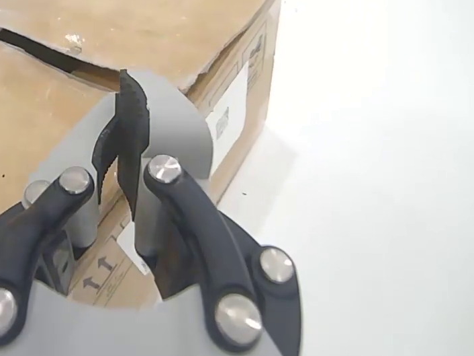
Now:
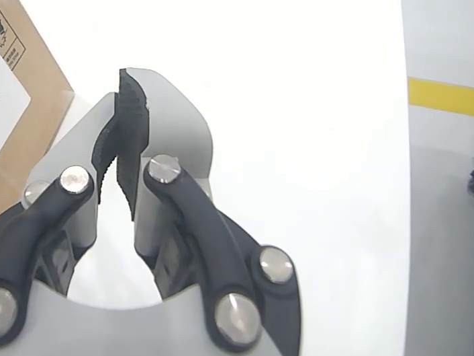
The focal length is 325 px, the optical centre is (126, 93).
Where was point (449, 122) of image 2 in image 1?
out of view
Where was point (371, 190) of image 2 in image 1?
out of view
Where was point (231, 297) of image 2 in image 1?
on the gripper
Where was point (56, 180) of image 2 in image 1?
on the gripper
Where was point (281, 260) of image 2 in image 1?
on the gripper
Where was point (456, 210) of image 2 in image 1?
out of view
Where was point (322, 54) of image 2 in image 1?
out of view
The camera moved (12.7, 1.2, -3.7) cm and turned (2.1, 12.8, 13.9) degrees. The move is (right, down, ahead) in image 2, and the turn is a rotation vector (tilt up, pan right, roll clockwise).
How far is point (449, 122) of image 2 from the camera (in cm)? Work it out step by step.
In image 1: out of view, so can't triangulate
Estimated depth: about 83.9 cm
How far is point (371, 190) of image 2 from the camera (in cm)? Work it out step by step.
In image 1: out of view, so can't triangulate
Estimated depth: about 24.8 cm
